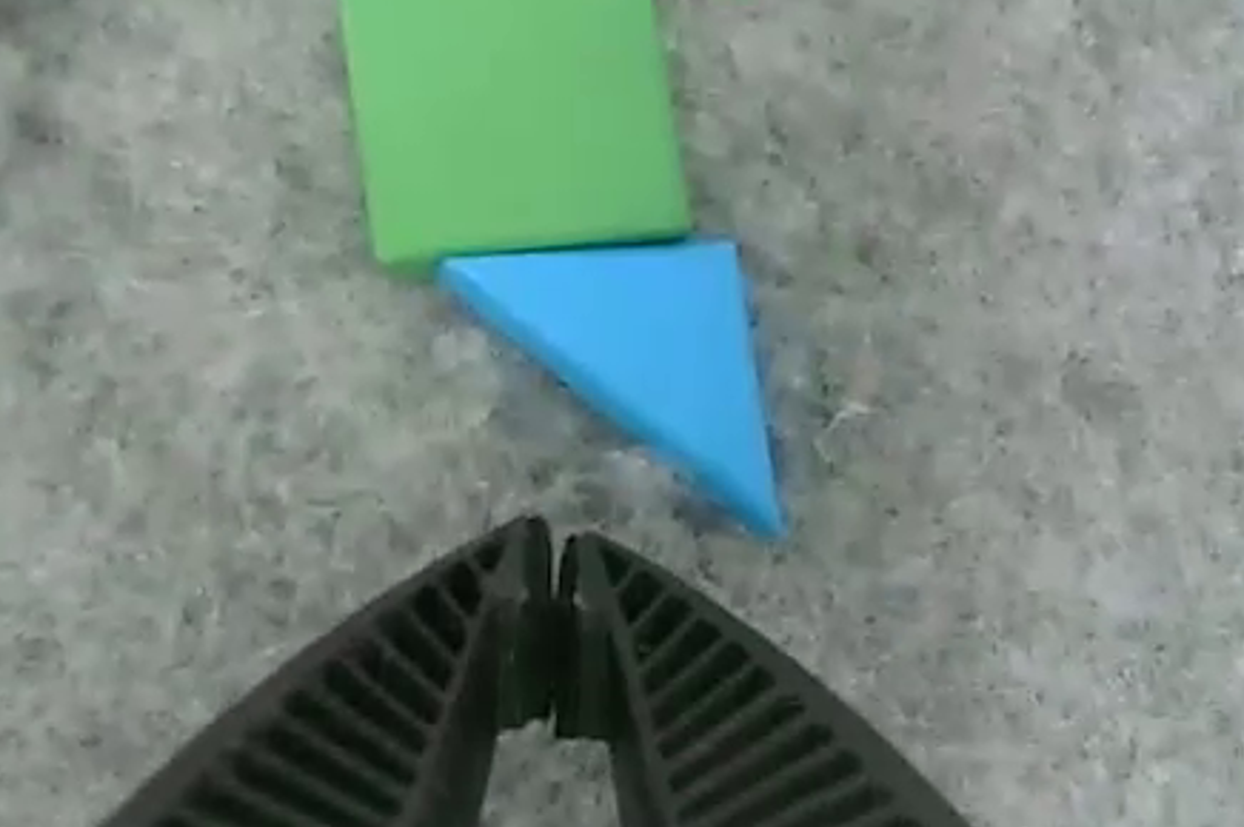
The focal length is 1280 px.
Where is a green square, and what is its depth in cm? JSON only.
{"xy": [517, 95], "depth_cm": 14.5}
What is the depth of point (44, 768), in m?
0.132
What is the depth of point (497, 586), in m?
0.117
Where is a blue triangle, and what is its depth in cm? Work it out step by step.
Pixel: (629, 363)
Endpoints: (601, 411), (729, 244)
Size in pixels = sqrt((729 - 601)^2 + (411 - 244)^2) = 210 px
Physical size ≈ 2.5 cm
Distance = focal length * physical size / size in pixels = 1280 * 2.5 / 210 = 15.2 cm
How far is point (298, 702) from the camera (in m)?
0.098
